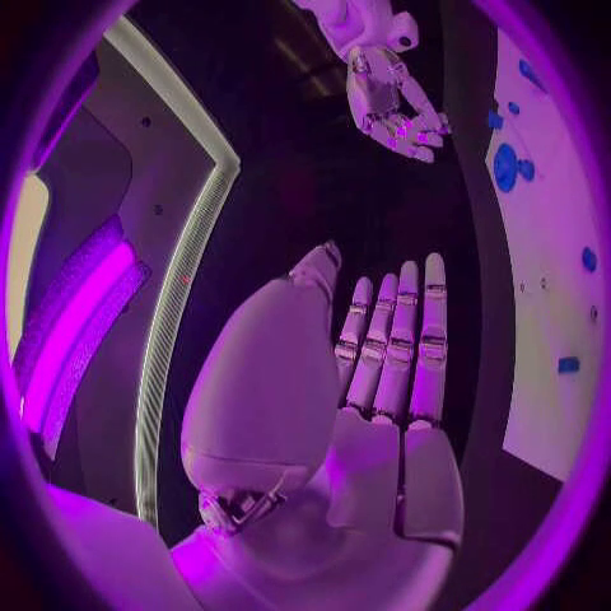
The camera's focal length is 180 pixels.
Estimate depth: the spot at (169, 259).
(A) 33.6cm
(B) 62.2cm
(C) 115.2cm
C

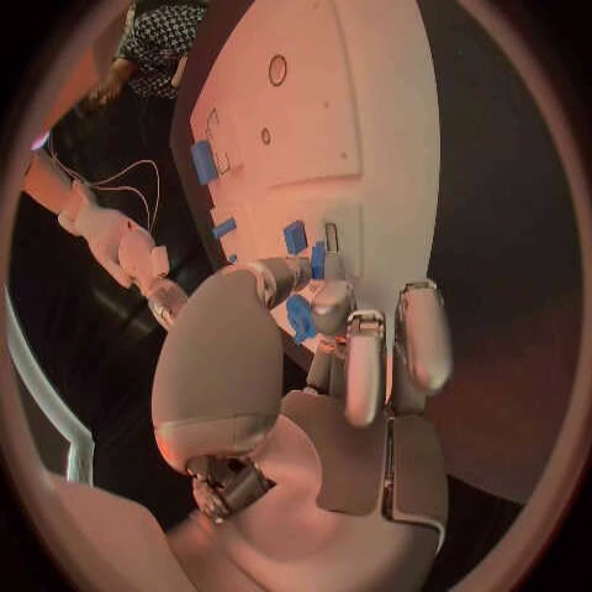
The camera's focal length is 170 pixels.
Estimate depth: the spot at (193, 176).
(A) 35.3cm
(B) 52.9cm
A

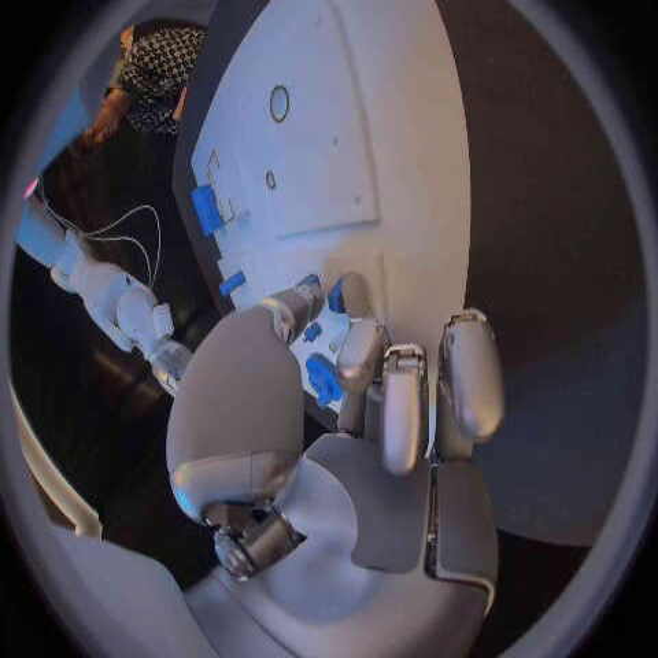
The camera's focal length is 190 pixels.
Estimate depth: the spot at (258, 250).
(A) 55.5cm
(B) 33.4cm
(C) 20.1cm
C

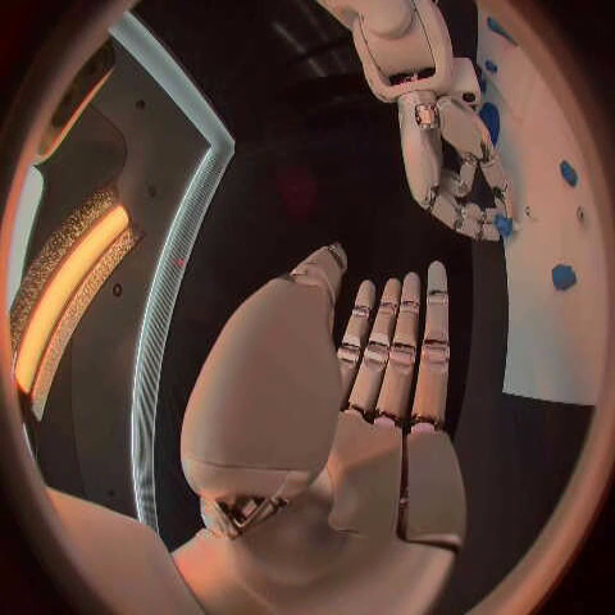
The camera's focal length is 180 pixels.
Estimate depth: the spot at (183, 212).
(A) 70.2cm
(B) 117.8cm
B

